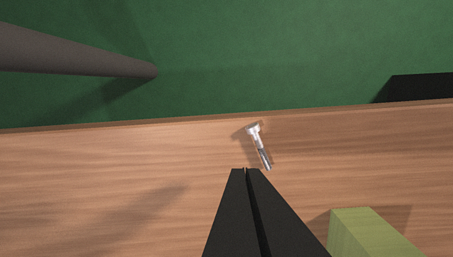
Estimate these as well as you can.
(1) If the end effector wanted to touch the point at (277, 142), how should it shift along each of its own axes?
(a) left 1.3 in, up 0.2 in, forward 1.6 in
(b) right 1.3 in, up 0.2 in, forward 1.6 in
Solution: b
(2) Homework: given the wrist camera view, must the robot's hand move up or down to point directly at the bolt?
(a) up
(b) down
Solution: a
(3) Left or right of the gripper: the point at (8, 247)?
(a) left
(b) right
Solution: a
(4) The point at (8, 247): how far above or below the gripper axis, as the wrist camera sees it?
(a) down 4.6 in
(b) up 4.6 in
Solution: a
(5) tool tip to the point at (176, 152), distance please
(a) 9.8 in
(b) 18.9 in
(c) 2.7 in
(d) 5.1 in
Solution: c
